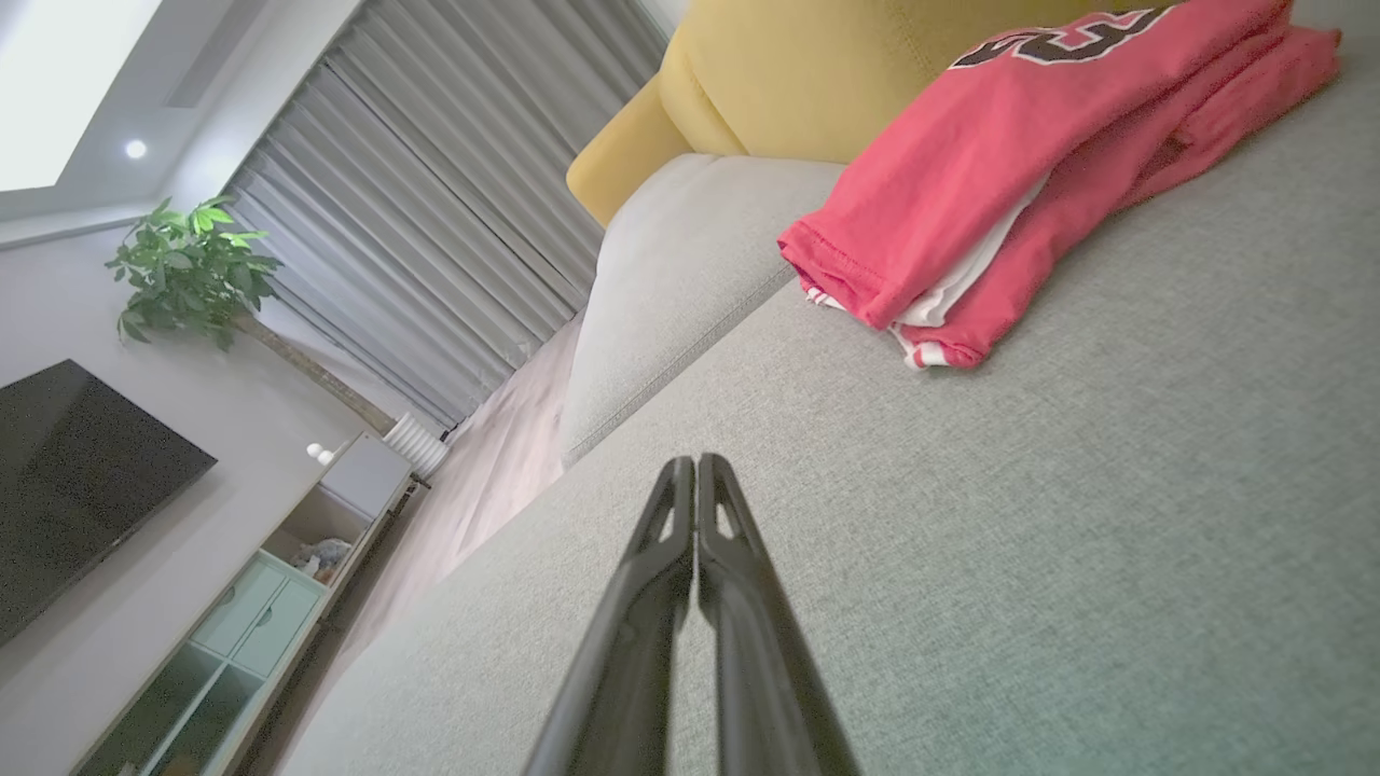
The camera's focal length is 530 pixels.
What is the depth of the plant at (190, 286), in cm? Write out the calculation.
Real size ≈ 69.4 cm
Edge pixels: (186, 332), (200, 203)
Apparent size = sqrt((200 - 186)^2 + (332 - 203)^2) = 130 px
Depth = focal length * real size / apparent size = 530 * 69.4 / 130 = 282.9 cm
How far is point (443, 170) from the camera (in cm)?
328.9
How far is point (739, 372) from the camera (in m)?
0.362
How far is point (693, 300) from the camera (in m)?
0.656
